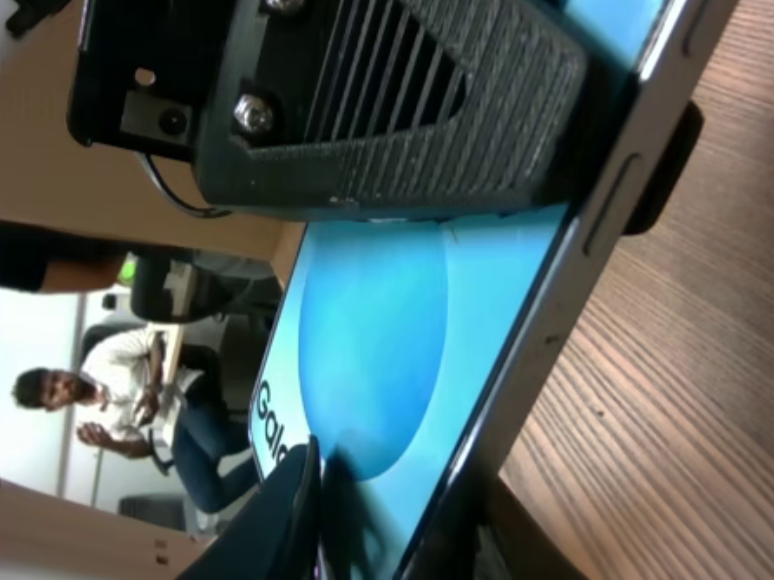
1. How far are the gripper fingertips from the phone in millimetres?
approx 34 mm
